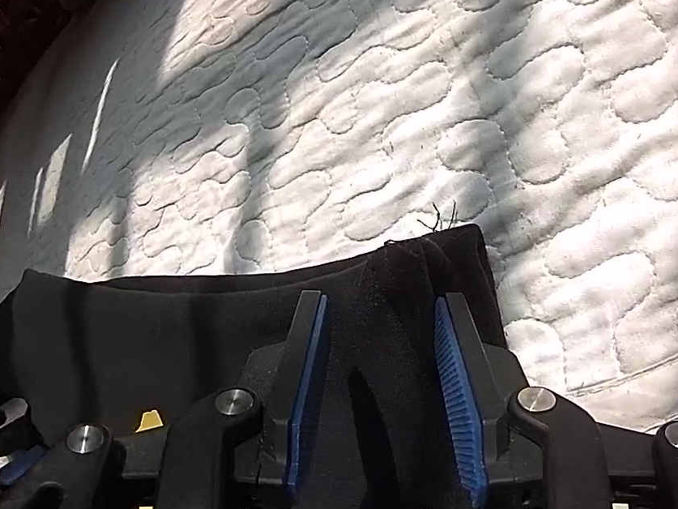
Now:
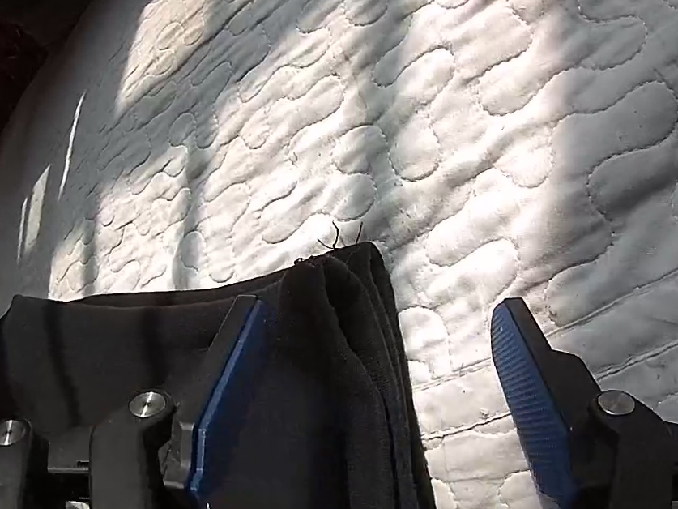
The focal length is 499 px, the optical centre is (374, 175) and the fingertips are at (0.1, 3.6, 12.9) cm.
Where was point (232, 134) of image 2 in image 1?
[309, 116]
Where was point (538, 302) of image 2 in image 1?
[669, 321]
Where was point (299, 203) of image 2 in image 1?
[394, 198]
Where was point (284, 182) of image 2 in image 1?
[376, 174]
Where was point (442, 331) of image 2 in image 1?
[558, 347]
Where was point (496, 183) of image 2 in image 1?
[630, 194]
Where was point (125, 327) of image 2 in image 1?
[168, 312]
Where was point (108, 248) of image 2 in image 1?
[142, 230]
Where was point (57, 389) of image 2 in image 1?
[75, 374]
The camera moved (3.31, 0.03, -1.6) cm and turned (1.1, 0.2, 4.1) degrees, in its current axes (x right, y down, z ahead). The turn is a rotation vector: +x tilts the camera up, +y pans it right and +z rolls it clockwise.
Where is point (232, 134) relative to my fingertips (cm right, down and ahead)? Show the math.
In image 1: (309, 116)
Lens distortion: small
With the camera's turn undone = (309, 116) rotated by (-1.1, -0.2, -4.1) degrees = (304, 131)
Parallax in x = 304 - 232 = 72 px
Pixels from centre = 304 - 374 = -70 px
Depth = (focal length * move right - pixels from centre * move ahead) / parallax = (499 * 3.31 - (-70) * (-1.6)) / 72 = (1651.69 - 112) / 72 = 1539.69 / 72 = 21.4 cm
Right of the camera ~ -6.3 cm
Down from the camera ~ -1.8 cm
Offset = (right, down, depth) - fingertips = (-6.3, -1.8, 21.4) - (0.1, 3.6, 12.9) = (-6.4, -5.4, 8.5) cm
If I closed now, would that point be between the fingertips? no
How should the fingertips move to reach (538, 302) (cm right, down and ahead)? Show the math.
In image 1: (669, 321)
Lens distortion: too large to triangulate
Depth ~ 11.7 cm
Right of the camera ~ 4.1 cm
Down from the camera ~ 3.2 cm
Offset = (right, down, depth) - fingertips = (4.1, 3.2, 11.7) - (0.1, 3.6, 12.9) = (4.0, -0.4, -1.2) cm
If I closed now, would that point be between the fingertips? maybe
